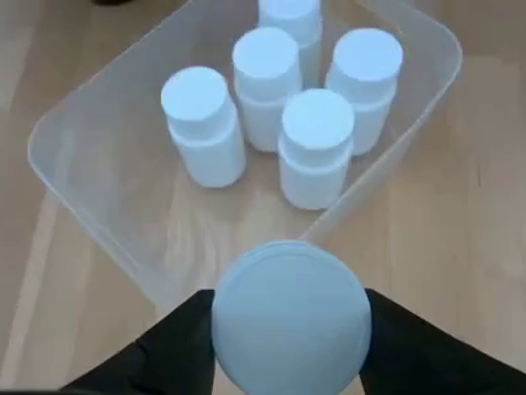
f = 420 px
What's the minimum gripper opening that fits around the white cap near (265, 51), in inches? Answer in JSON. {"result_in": 1.4}
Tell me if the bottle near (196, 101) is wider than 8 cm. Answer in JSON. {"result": false}
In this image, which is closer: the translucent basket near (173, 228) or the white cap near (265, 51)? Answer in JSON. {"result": "white cap"}
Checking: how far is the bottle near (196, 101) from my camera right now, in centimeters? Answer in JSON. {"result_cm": 21.9}
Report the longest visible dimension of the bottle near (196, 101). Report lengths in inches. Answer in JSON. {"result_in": 2.9}
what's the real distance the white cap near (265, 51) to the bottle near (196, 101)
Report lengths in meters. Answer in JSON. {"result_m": 0.047}
